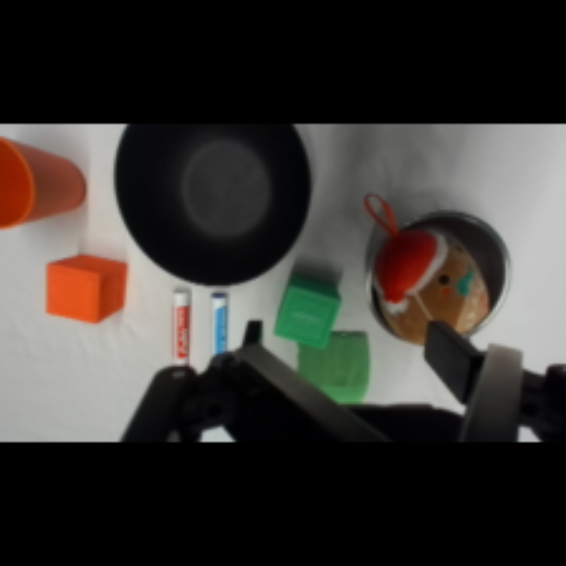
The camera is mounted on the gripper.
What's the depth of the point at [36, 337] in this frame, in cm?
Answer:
The depth is 37.6 centimetres.
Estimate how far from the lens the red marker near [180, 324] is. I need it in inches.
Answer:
I'd estimate 13.7 inches.
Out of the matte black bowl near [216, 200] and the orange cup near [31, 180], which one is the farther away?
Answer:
The more distant is the matte black bowl.
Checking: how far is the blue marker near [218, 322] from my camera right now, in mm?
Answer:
Maybe 344 millimetres.
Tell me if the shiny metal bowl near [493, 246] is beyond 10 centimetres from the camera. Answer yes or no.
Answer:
yes
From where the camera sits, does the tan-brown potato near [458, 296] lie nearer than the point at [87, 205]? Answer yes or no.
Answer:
yes
